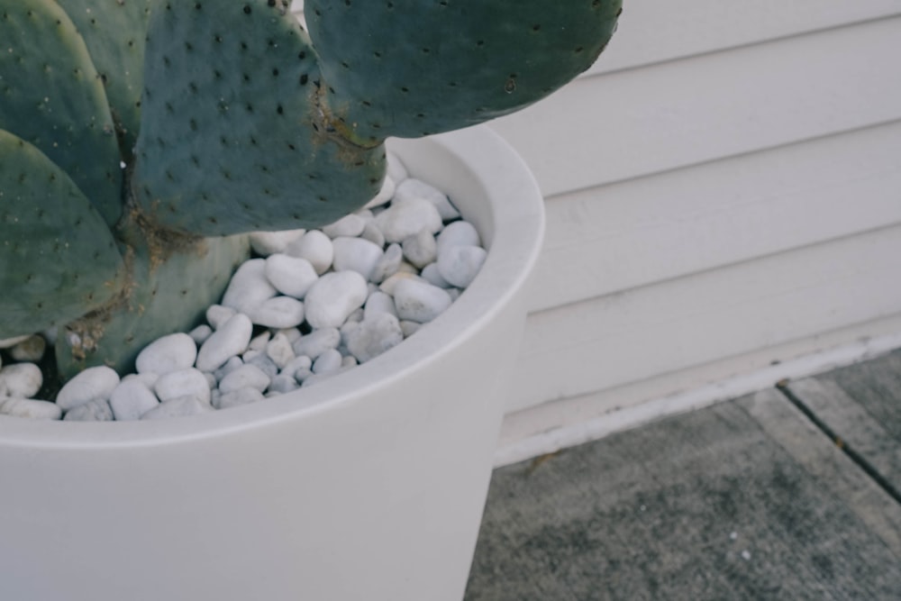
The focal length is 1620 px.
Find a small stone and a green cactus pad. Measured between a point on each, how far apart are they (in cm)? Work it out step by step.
Small stone: pixel (408, 219), depth ≈ 123.2 cm
Green cactus pad: pixel (153, 303), depth ≈ 113.9 cm
Gap across the image ≈ 18.8 cm
Depth gap = 123.2 − 113.9 = 9.3 cm
Total distance = √(gap across the image² + depth gap²) = √(18.8² + 9.3²) = 21.0 cm
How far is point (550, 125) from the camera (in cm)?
147.0
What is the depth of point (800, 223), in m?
1.631
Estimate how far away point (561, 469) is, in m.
1.608
